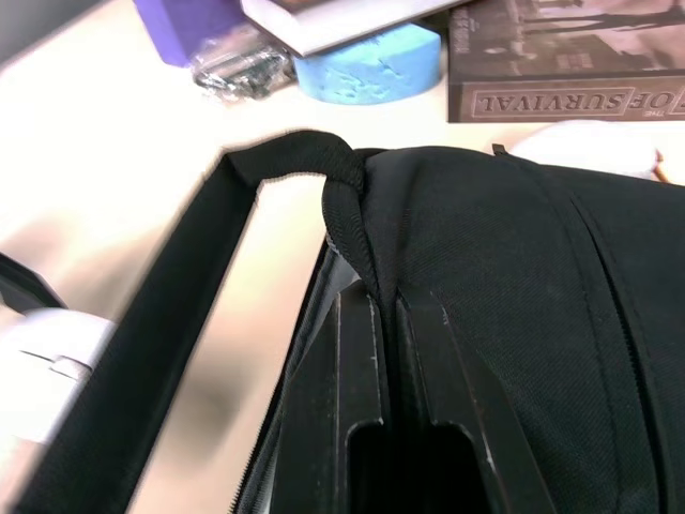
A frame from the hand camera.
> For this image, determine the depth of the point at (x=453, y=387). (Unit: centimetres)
6.2 cm
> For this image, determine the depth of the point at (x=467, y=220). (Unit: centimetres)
12.5 cm
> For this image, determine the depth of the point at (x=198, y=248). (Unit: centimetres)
11.4 cm
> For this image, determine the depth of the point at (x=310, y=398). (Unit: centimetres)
6.2 cm
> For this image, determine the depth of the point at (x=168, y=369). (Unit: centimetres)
10.4 cm
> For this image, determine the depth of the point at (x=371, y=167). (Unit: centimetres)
12.6 cm
